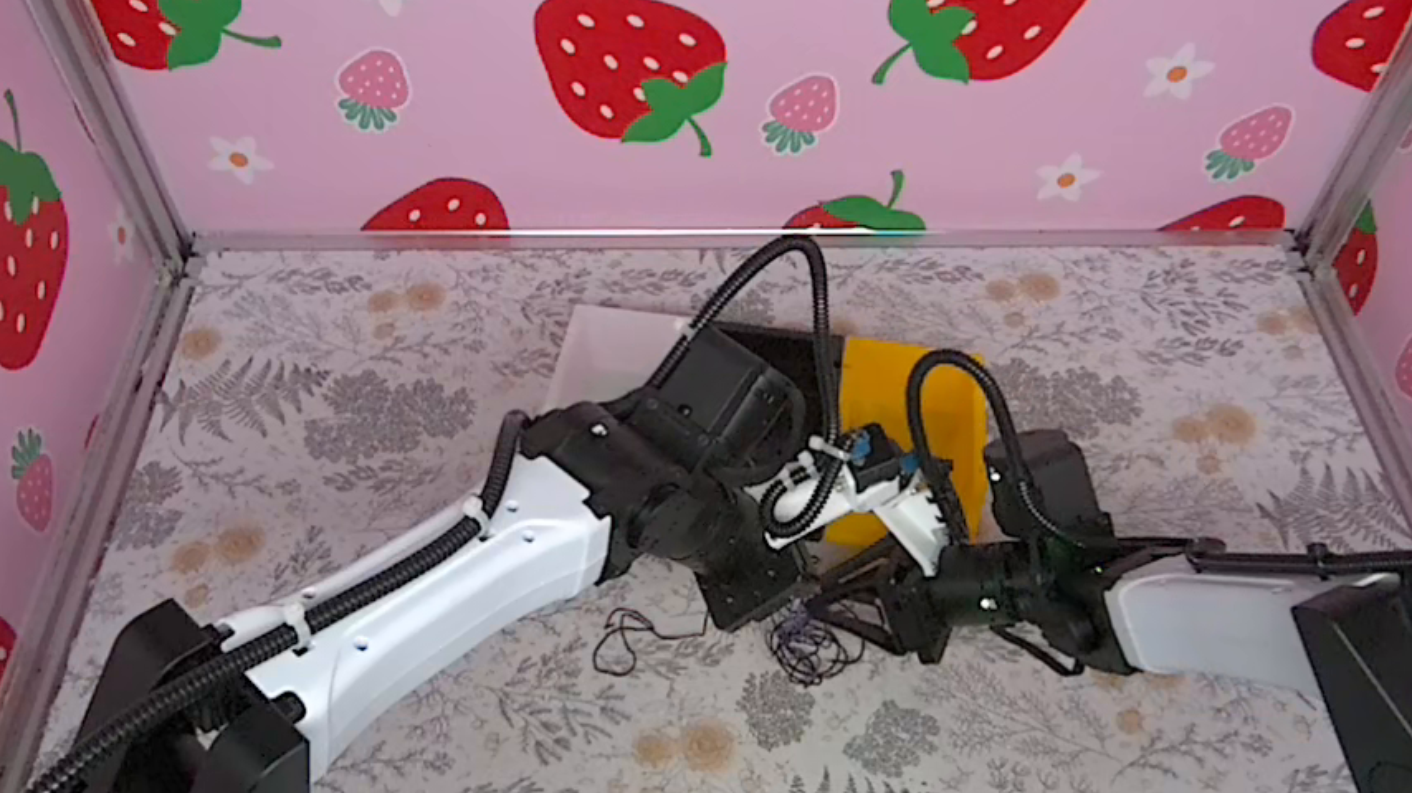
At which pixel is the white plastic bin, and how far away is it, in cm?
(604, 351), 109.4 cm
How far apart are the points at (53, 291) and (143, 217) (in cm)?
17.3
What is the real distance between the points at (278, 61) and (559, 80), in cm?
25.6
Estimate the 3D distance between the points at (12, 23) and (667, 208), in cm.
60.8
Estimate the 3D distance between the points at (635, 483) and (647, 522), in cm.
2.2
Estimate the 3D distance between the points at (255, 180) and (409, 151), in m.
0.168
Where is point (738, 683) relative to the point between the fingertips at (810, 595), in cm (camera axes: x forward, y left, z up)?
2.9, 5.3, -7.4
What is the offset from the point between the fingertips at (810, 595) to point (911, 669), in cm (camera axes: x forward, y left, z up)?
3.7, -8.3, -6.5
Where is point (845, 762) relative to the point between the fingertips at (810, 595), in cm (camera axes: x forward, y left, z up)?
-1.0, -2.5, -12.2
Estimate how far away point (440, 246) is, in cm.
124.3
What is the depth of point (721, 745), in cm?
90.5
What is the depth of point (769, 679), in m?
0.935
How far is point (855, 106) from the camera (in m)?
1.153
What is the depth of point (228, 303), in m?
1.185
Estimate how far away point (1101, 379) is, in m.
1.129
